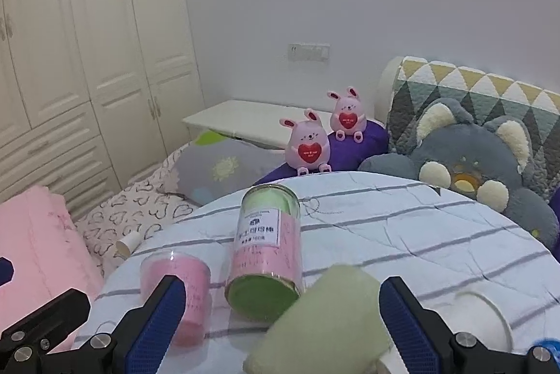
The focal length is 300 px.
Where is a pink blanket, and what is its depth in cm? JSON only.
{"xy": [29, 230], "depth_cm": 73.4}
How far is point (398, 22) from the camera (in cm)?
93.5
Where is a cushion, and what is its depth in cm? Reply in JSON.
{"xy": [214, 166], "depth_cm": 116.0}
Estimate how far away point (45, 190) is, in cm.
98.6
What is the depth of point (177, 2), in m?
1.553
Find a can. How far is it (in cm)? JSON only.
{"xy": [266, 271], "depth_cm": 23.0}
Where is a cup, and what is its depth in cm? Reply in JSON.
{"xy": [190, 269], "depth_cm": 25.3}
